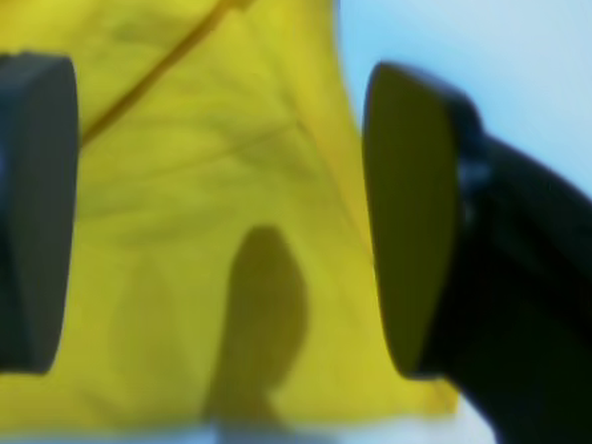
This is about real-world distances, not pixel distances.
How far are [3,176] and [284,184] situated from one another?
0.508ft

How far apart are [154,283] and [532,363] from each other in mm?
172

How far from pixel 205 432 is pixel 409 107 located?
0.164 meters

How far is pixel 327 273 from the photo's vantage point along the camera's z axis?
232 mm

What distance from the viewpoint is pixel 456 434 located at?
22.9 centimetres

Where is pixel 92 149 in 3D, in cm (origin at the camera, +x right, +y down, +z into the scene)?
(-6.8, -2.4, 23.5)

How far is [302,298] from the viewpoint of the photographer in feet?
0.762

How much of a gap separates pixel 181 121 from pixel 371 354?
94 millimetres

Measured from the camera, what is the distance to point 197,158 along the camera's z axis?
23.3cm

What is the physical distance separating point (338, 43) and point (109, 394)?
13.5cm

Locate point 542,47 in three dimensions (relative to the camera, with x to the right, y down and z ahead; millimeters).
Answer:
(72, -53, 224)

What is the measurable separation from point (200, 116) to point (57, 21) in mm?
59

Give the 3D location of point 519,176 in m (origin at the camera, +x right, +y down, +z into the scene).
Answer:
(0.025, -0.005, 0.087)

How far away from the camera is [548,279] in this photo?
0.246ft

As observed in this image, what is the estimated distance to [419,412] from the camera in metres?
0.230

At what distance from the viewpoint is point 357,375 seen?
0.758ft

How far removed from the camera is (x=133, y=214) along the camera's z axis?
236 millimetres

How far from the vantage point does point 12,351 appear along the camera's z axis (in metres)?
0.092
